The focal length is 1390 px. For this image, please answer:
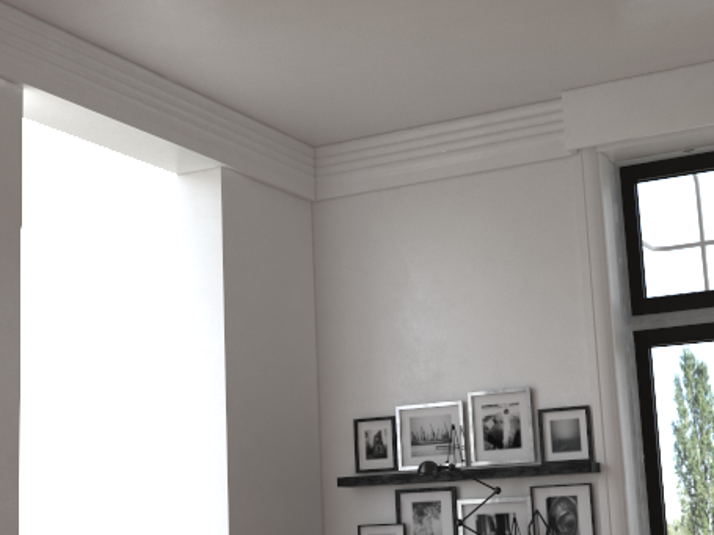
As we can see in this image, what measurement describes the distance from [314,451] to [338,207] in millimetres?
1481

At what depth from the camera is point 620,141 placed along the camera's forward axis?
7714 millimetres

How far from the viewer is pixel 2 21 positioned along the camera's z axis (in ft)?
20.2

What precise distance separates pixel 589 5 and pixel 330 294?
264cm

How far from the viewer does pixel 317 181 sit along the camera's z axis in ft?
28.1

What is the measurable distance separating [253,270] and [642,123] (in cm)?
229

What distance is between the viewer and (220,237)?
25.1 ft

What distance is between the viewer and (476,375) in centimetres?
789

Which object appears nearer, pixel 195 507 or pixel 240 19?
pixel 240 19

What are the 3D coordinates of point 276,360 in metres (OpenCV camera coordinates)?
(-0.46, 0.53, 7.98)

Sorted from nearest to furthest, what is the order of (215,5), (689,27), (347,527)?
(215,5) → (689,27) → (347,527)

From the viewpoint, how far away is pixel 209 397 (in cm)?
750

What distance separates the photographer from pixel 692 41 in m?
7.10

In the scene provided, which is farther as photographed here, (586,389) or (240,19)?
(586,389)

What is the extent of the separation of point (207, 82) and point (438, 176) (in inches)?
61.9

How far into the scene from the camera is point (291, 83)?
24.4ft

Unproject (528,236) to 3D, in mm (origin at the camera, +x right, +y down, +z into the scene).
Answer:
(960, -177, 7881)

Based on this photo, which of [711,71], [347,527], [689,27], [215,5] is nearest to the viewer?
[215,5]

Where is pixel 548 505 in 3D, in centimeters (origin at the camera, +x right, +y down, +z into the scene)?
(103, 128, 755)

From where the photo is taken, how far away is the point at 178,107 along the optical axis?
24.1 ft

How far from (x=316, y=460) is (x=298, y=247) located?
1278 millimetres

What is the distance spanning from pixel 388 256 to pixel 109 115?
7.10 feet
